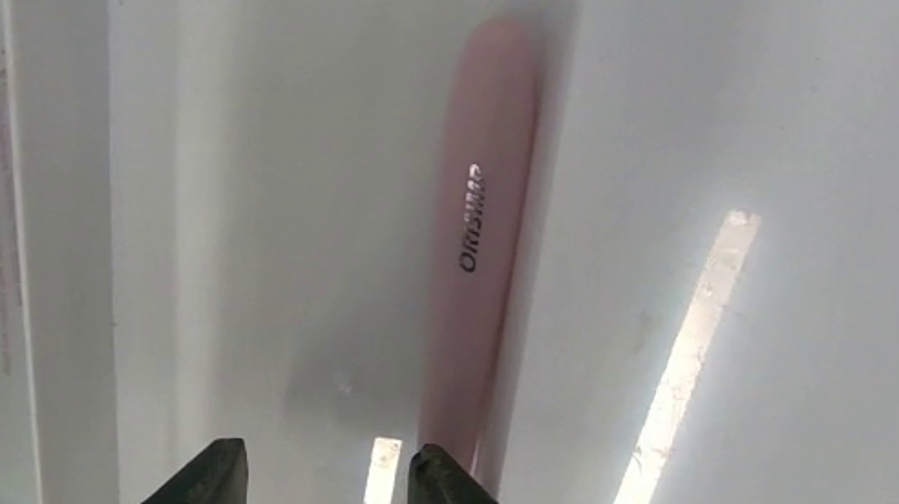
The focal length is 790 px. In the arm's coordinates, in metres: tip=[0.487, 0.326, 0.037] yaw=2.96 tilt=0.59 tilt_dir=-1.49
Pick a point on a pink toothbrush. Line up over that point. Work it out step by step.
Pink toothbrush: pixel (490, 119)
Where the gripper would land: (335, 432)
Error right in the image ≈ 0.028 m
Error up in the image ≈ 0.061 m
Image right, in the arm's axes = (cos(yaw), sin(yaw)) = (cos(2.96), sin(2.96)) = (-0.984, 0.181)
Image up, in the arm's axes = (-sin(yaw), cos(yaw)) = (-0.181, -0.984)
Move = error right × image right + error up × image up = 0.028 × (-0.984, 0.181) + 0.061 × (-0.181, -0.984) = (-0.039, -0.055) m
Goal = tip + move = (0.487, 0.326) + (-0.039, -0.055) = (0.448, 0.271) m
Length of the move = √((-0.039)² + (-0.055)²) = 0.067 m
Lined up before moving (within 0.02 m)? 0.067 ≥ 0.02, so no
